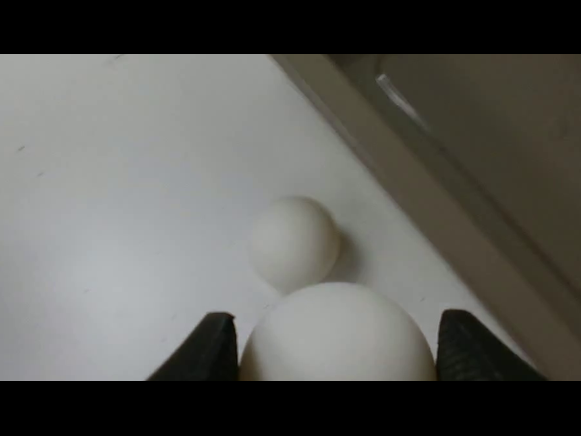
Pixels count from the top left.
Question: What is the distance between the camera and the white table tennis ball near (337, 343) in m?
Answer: 0.106

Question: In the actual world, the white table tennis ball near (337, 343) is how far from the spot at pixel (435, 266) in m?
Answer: 0.177

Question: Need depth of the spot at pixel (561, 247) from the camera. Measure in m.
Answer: 0.271

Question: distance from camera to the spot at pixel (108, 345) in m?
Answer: 0.266

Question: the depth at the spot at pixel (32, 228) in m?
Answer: 0.285

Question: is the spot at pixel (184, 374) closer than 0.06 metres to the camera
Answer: Nope

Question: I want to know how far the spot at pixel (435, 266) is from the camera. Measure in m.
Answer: 0.273

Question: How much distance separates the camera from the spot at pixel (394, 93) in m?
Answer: 0.300

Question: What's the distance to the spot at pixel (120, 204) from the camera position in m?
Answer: 0.288

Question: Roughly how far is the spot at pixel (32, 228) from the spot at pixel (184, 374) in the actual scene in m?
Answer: 0.221

